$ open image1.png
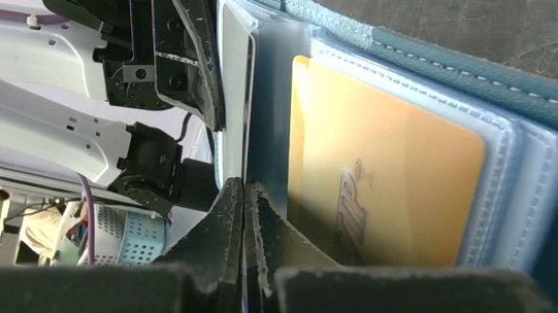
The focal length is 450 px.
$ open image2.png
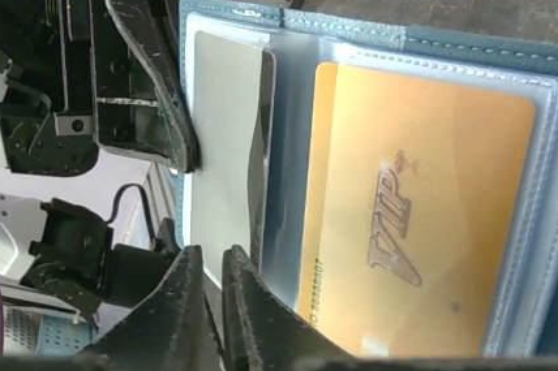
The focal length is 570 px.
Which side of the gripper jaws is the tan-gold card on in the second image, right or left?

Right.

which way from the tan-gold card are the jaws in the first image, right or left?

Left.

